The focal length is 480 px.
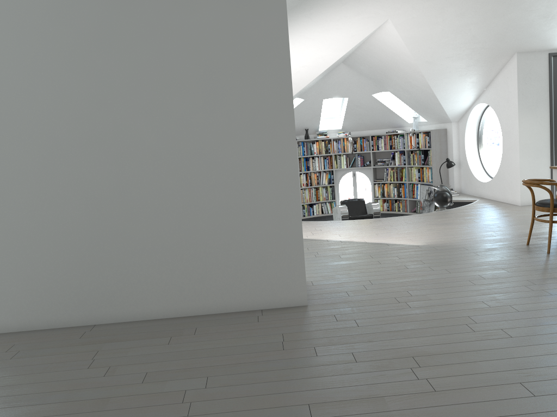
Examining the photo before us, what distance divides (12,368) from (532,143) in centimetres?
769

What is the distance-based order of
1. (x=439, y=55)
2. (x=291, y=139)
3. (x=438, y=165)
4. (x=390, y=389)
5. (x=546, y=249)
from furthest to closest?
1. (x=438, y=165)
2. (x=439, y=55)
3. (x=546, y=249)
4. (x=291, y=139)
5. (x=390, y=389)

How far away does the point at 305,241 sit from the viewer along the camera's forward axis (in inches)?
247

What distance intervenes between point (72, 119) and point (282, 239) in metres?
1.82

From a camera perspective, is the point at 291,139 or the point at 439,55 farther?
the point at 439,55

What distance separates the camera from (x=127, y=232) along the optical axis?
3.68m

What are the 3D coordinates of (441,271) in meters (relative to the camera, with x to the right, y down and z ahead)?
(1.51, 0.72, 4.48)

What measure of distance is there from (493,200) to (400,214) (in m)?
2.93

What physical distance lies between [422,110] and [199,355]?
8.48 meters

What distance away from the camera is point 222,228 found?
3.72m

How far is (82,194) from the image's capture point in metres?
3.64

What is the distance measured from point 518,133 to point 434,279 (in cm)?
462

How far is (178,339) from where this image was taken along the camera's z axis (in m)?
3.32

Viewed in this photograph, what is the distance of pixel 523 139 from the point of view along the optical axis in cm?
775

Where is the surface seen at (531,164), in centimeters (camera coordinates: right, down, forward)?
(409, -48, 780)

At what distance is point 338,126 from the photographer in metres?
12.0

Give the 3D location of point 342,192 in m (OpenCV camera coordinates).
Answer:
(4.88, -0.12, 36.49)

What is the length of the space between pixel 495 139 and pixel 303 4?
29148 mm

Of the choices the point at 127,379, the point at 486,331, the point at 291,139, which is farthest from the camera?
the point at 291,139

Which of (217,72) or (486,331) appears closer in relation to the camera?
(486,331)

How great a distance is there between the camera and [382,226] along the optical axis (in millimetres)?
6980

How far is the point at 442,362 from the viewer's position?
2700 millimetres

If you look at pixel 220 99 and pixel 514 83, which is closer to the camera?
pixel 220 99
